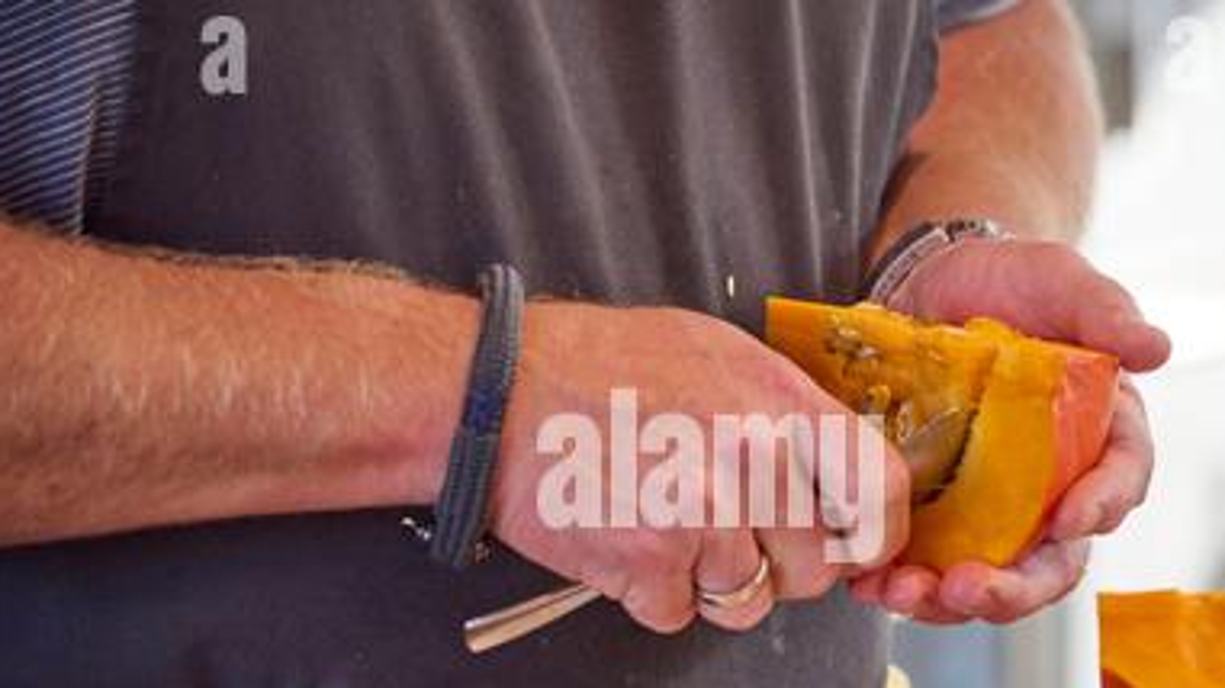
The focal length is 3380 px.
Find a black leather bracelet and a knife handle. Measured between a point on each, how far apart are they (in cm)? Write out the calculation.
Black leather bracelet: at (480, 422), depth ~ 90.5 cm
Knife handle: at (525, 618), depth ~ 95.0 cm
Offset across the image ~ 5.5 cm
Depth offset = 95.0 - 90.5 = 4.5 cm
Distance = sqrt(offset across the image**2 + depth offset**2) = sqrt(5.5**2 + 4.5**2) = 7.1 cm
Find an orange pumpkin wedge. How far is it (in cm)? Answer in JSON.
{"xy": [975, 384], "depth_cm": 97.3}
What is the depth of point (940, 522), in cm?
99.0
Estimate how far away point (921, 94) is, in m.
1.194
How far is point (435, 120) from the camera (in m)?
0.968
